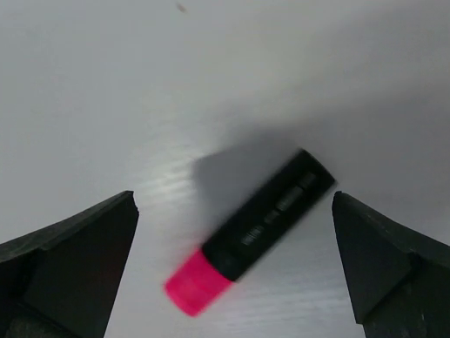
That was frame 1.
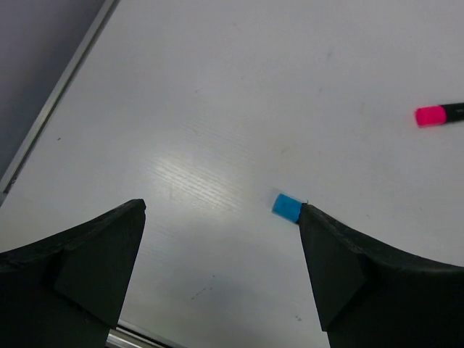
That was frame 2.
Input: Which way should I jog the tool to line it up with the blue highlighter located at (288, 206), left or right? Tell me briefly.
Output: Right, judging by the image.
